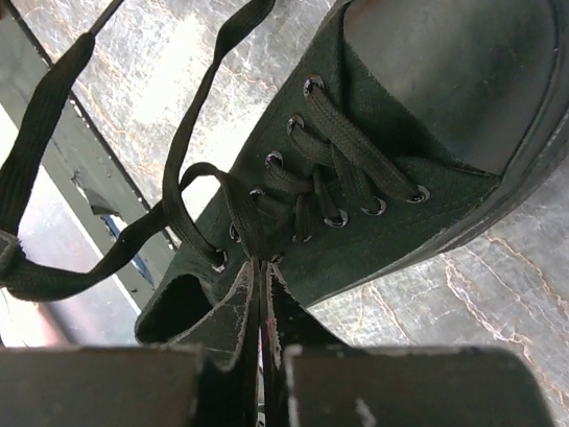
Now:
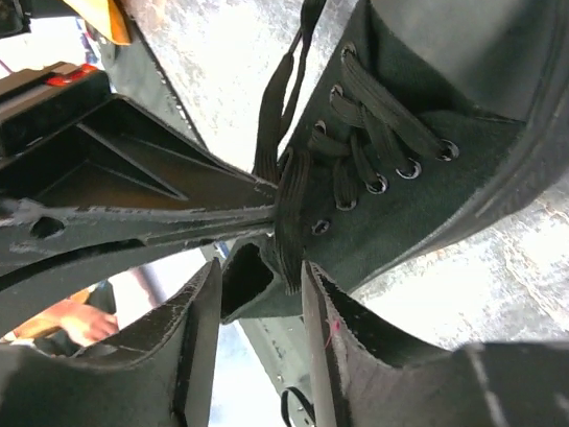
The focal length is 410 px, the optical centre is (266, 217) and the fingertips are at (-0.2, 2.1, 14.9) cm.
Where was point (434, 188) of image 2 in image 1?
[398, 225]
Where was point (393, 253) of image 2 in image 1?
[347, 280]
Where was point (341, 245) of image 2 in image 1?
[291, 273]
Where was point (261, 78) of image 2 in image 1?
[181, 82]
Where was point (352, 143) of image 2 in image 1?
[314, 180]
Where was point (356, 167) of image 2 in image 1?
[319, 204]
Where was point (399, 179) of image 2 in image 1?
[362, 215]
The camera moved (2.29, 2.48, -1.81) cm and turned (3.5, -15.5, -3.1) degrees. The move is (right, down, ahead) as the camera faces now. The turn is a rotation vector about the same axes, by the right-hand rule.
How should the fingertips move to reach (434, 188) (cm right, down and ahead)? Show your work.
Match in image 1: (398, 225)
Lens distortion: small
Corrected for the turn = (398, 225) rotated by (-3.5, 15.5, 3.1) degrees = (535, 265)
Parallax in x = 535 − 434 = 101 px
Pixels from centre = 535 − 266 = 269 px
Depth = (focal length × move right − pixels from centre × move ahead) ÷ parallax = (410 × 2.29 − 269 × (-1.81)) ÷ 101 = (938.9 − (-486.89)) ÷ 101 = 1425.79 ÷ 101 = 14.1 cm
Right of the camera = (x − centre x) × depth ÷ focal length = (434 − 266) × 14.1 ÷ 410 = 5.8 cm
Down from the camera = (y − centre y) × depth ÷ focal length = (188 − 217) × 14.1 ÷ 410 = -1.0 cm
From the fingertips = (right, down, depth) − fingertips = (5.8, -1.0, 14.1) − (-0.2, 2.1, 14.9) = (6.0, -3.1, -0.8) cm
Between the fingers? no
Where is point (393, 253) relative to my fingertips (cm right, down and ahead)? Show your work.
Match in image 1: (347, 280)
Lens distortion: small
Corrected for the turn = (347, 280) rotated by (-3.5, 15.5, 3.1) degrees = (469, 322)
Parallax in x = 469 − 393 = 76 px
Pixels from centre = 469 − 266 = 203 px
Depth = (focal length × move right − pixels from centre × move ahead) ÷ parallax = (410 × 2.29 − 203 × (-1.81)) ÷ 76 = (938.9 − (-367.43)) ÷ 76 = 1306.33 ÷ 76 = 17.2 cm
Right of the camera = (x − centre x) × depth ÷ focal length = (393 − 266) × 17.2 ÷ 410 = 5.3 cm
Down from the camera = (y − centre y) × depth ÷ focal length = (253 − 217) × 17.2 ÷ 410 = 1.5 cm
From the fingertips = (right, down, depth) − fingertips = (5.3, 1.5, 17.2) − (-0.2, 2.1, 14.9) = (5.5, -0.6, 2.3) cm
Between the fingers? no
